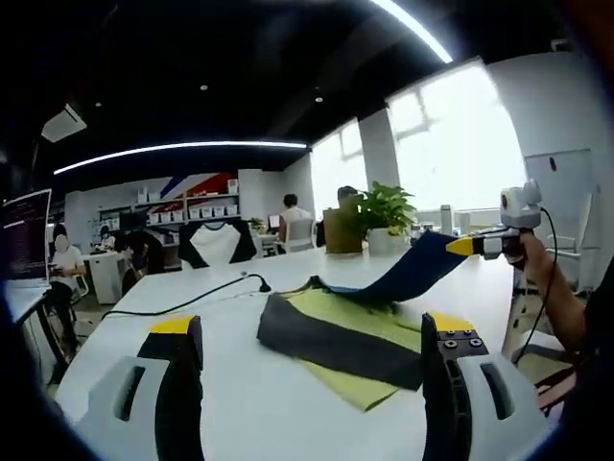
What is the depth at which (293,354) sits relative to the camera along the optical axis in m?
0.263

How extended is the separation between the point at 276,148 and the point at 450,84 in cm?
407.8

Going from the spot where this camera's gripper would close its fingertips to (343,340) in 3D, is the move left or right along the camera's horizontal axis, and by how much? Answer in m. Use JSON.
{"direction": "right", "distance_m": 0.052}

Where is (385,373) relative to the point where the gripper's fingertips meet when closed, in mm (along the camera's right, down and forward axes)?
(92, 132, 69)

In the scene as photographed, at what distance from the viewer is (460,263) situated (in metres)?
0.274

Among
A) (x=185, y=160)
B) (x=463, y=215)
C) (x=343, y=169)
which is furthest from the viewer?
(x=185, y=160)

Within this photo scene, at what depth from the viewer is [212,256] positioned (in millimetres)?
1071

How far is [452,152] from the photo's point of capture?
1.887 metres

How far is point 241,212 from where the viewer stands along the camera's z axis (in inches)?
196.61

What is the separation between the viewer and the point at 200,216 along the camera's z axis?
4445 mm

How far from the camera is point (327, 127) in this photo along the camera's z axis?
3661 millimetres

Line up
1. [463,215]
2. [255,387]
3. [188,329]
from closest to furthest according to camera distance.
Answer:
[188,329] < [255,387] < [463,215]

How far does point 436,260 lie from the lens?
0.291 meters

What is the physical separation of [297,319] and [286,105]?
10.479 feet

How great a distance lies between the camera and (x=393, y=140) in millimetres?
2563

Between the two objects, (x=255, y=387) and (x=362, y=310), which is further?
(x=362, y=310)

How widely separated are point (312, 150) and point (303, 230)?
2479 millimetres

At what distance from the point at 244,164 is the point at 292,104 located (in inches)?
117.66

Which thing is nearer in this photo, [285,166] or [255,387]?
[255,387]

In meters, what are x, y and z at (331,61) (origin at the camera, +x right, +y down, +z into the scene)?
(0.213, -1.967, 1.800)

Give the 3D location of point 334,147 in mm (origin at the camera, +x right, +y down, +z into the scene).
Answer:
(420, -1619, 3854)

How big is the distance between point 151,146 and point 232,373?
420.0 centimetres

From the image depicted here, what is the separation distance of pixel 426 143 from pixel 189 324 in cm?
283.7

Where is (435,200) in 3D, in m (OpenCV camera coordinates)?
(1.543, -0.346, 2.218)

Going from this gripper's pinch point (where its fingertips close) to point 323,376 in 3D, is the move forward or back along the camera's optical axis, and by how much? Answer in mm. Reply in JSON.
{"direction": "forward", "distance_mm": 85}

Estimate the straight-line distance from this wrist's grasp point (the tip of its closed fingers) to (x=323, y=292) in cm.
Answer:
39.9

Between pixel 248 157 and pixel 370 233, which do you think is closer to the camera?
pixel 370 233
